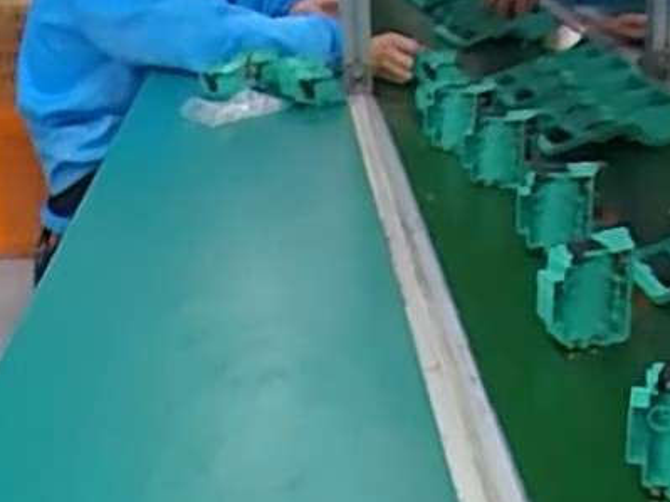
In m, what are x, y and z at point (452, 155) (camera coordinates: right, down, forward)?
(0.135, -0.110, 1.218)

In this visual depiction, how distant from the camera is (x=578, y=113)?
4.249ft

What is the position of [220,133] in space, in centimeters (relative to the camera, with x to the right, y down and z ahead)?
(-16.0, -16.5, 150.5)

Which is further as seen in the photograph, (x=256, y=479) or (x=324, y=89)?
(x=324, y=89)

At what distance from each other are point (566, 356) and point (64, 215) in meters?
1.28

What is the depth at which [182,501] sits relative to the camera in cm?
59.6

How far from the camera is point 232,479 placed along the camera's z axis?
2.006 ft

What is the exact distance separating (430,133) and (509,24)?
2.659ft

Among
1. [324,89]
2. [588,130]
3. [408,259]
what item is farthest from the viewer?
[324,89]

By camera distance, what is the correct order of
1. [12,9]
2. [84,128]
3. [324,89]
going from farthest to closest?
[12,9] → [84,128] → [324,89]

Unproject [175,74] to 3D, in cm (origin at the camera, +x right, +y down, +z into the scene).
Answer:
(-23.8, -26.3, 159.6)

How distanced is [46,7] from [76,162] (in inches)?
10.02

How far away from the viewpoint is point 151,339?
2.751 ft

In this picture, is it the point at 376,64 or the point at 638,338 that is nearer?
the point at 638,338

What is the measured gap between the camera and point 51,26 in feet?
5.60

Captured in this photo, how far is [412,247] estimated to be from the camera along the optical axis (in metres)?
0.96

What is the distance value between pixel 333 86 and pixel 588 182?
561mm

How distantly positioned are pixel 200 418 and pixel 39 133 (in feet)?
4.08

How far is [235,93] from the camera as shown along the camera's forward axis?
145.8 centimetres

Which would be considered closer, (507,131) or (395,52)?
(507,131)

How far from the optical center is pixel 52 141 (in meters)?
1.81

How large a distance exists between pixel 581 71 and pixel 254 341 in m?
0.82

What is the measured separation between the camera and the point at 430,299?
2.724 ft
